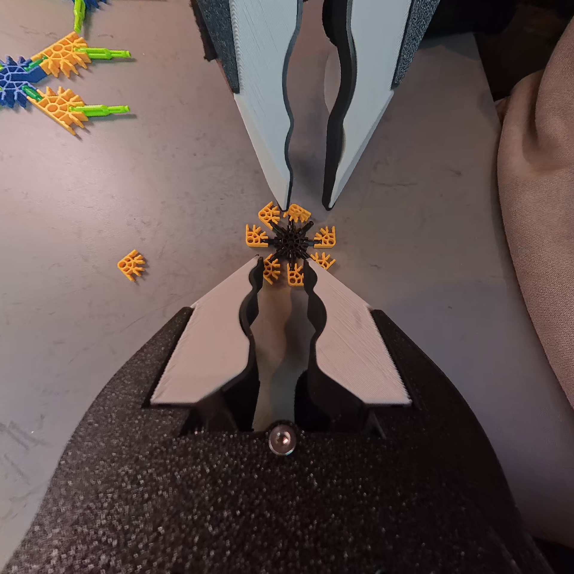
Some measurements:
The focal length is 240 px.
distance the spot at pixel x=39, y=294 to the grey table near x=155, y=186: 9.5 centimeters
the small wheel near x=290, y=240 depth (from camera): 16.1 centimeters
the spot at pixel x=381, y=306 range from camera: 15.9 centimeters
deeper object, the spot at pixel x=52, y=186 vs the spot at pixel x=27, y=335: the spot at pixel x=52, y=186
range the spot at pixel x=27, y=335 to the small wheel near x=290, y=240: 16.3 centimeters
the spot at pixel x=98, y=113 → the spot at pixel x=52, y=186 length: 6.1 centimeters
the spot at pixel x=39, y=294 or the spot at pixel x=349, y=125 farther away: the spot at pixel x=39, y=294
